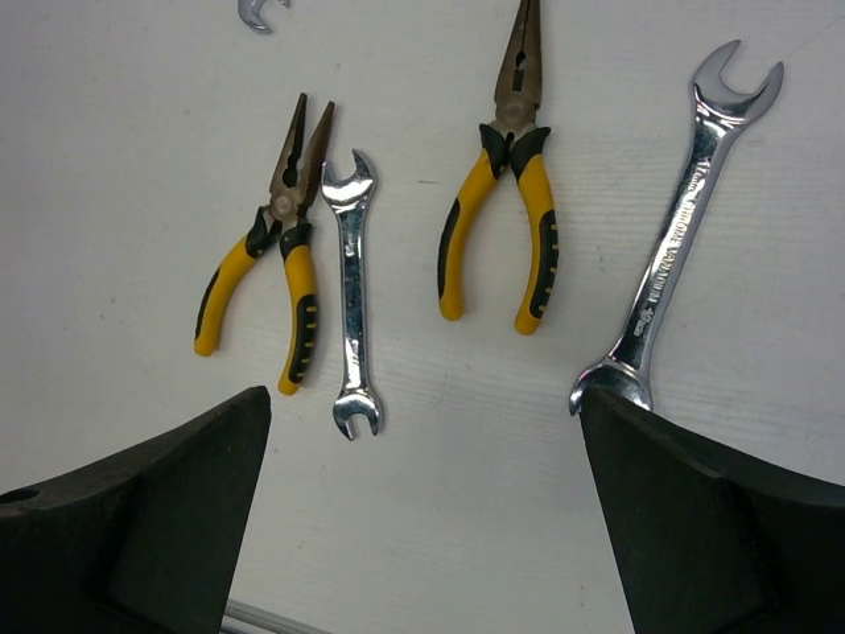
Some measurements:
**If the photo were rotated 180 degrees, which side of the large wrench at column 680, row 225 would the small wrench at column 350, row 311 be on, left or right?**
Right.

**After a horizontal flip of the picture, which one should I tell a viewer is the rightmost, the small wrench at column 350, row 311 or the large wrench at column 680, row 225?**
The small wrench.

